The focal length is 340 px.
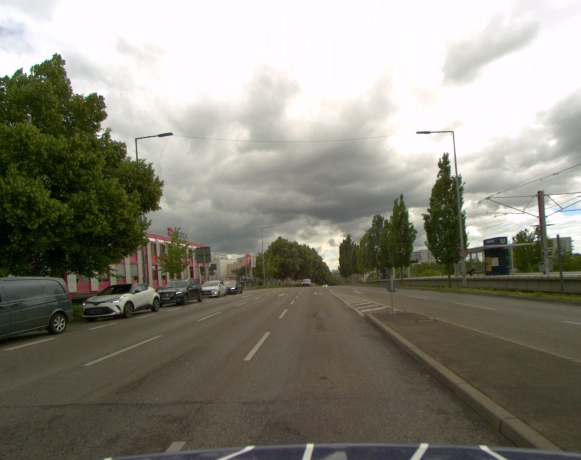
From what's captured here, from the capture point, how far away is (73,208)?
14934 mm

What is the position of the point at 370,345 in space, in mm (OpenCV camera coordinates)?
(1844, 2620, 7325)

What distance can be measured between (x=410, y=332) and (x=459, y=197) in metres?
18.2

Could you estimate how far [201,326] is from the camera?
1151 cm

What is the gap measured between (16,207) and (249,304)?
36.9 feet

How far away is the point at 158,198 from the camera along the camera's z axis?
19.4 meters

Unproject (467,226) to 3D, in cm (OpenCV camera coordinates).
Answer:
(1360, -23, 2525)

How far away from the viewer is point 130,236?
55.9 feet

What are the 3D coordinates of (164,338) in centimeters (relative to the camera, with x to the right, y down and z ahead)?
(-348, 305, 936)

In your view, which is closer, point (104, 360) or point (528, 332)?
point (104, 360)

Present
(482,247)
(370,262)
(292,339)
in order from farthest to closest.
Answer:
(370,262)
(482,247)
(292,339)

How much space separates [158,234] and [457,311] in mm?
42528

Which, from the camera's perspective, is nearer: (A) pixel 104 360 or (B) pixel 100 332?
(A) pixel 104 360

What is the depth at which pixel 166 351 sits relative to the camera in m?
7.73

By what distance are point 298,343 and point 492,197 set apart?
2369cm

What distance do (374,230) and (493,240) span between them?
17.9m

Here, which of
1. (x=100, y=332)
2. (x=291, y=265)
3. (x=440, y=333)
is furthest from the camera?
(x=291, y=265)

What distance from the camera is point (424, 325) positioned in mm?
8901

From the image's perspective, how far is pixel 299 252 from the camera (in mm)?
77543

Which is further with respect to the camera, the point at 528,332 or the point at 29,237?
the point at 29,237

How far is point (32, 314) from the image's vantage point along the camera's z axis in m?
9.89

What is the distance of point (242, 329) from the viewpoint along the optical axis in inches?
411

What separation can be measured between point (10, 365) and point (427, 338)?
8.91m
